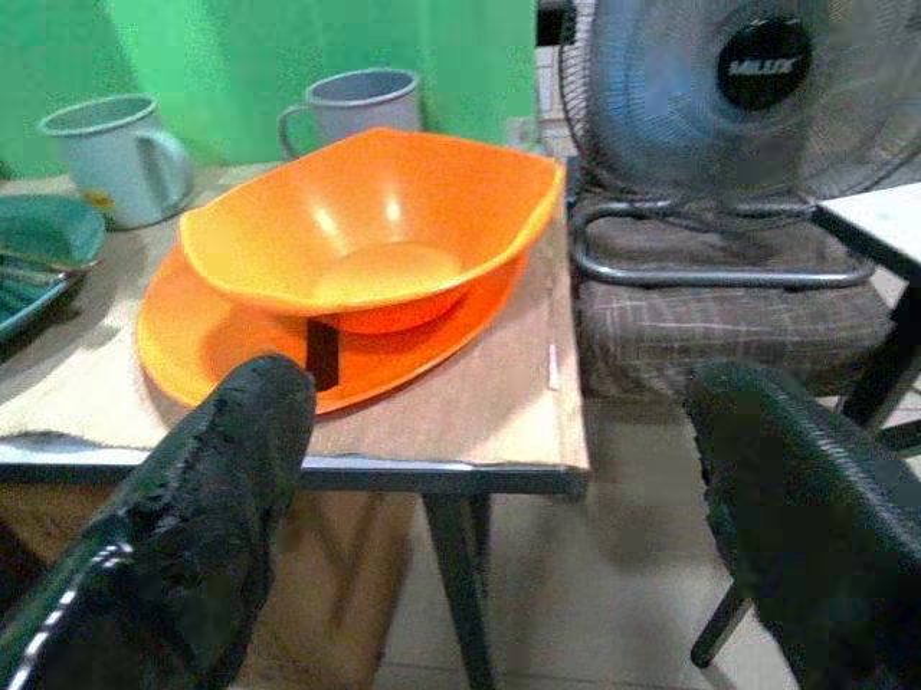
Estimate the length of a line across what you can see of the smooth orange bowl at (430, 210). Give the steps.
True size: about 17.0 cm
Edge pixels: (231, 296), (550, 159)
Size in the image = sqrt((550 - 231)^2 + (296 - 159)^2) = 347 px
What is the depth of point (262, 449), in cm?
7.7
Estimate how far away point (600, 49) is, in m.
0.658
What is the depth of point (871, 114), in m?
0.630
